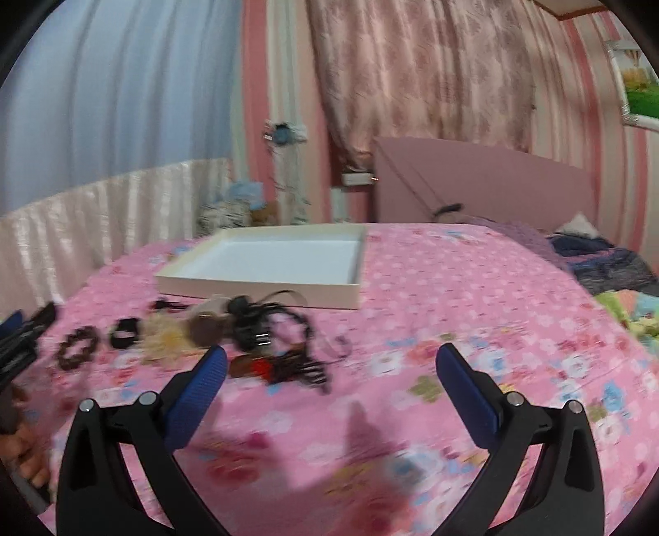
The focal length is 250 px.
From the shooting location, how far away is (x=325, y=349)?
0.781 ft

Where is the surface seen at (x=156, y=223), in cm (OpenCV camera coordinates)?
(-59.5, -16.4, 71.5)

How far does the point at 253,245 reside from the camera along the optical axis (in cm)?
51.9

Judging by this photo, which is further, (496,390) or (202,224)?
(202,224)

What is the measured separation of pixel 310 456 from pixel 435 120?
1.507m

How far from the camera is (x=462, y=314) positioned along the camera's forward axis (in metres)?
0.263

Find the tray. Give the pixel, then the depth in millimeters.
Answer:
(264, 285), 295 millimeters

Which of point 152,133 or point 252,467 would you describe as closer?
point 252,467

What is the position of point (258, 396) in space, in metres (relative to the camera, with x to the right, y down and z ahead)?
(-0.059, 0.103, 0.186)

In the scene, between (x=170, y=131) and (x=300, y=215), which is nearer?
(x=170, y=131)

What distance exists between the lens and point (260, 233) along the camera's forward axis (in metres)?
0.522

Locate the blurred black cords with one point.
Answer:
(307,337)

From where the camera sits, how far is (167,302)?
298 millimetres

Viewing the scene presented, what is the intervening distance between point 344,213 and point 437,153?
24.40 inches

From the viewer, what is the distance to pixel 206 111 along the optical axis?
2.766ft

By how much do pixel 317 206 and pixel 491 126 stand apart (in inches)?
46.83

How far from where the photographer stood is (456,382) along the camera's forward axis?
81 millimetres

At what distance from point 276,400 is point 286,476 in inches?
2.67

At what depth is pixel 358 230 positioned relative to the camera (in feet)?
1.624
